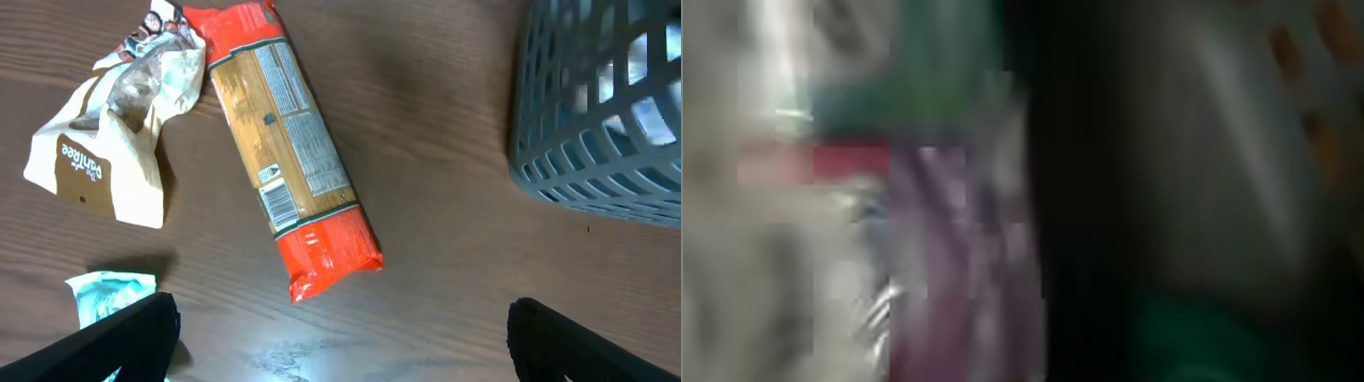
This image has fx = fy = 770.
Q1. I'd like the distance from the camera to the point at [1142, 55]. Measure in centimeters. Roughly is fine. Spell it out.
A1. Twenty-eight centimetres

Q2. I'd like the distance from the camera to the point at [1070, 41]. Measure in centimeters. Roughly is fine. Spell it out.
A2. Twenty-seven centimetres

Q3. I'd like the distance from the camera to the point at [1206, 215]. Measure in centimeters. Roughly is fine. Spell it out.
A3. Twenty-nine centimetres

